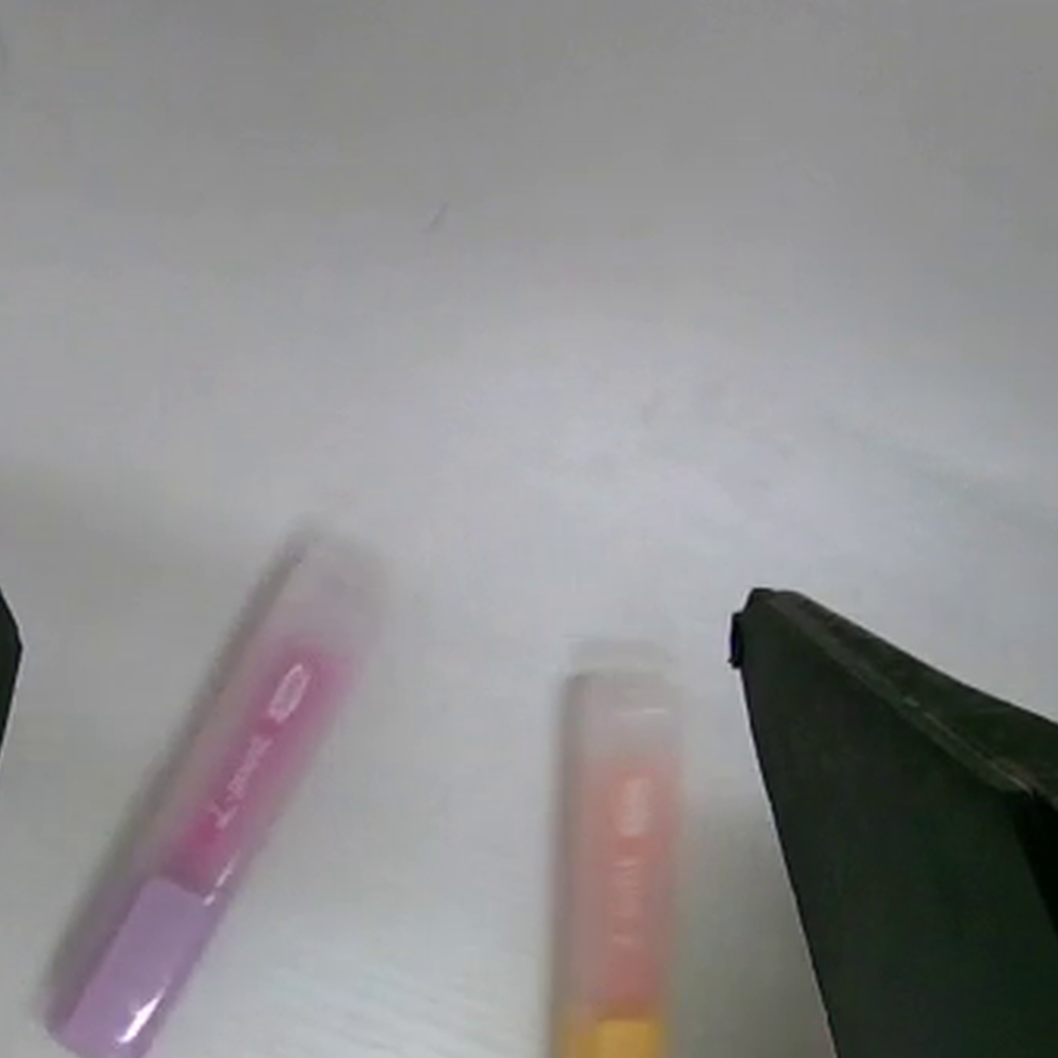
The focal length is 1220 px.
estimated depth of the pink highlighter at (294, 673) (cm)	26.6
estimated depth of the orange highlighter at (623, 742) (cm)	27.4
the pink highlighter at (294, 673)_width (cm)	2.4
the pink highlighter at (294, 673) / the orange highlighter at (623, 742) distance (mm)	76
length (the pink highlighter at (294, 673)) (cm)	12.1
